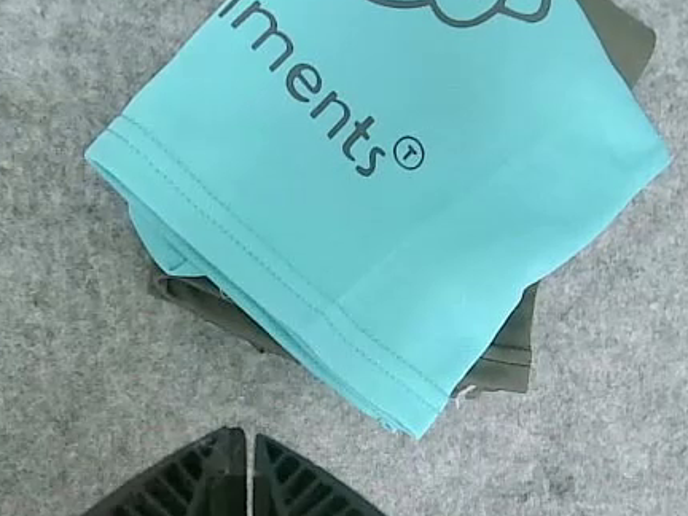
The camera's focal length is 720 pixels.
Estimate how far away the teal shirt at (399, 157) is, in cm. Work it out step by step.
Real size: about 13.8 cm
Edge pixels: (227, 0), (534, 280)
Apparent size = sqrt((534 - 227)^2 + (280 - 0)^2) = 416 px
Depth = focal length * real size / apparent size = 720 * 13.8 / 416 = 23.9 cm
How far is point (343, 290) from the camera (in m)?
0.232
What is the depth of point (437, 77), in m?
0.251
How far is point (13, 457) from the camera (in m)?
0.265
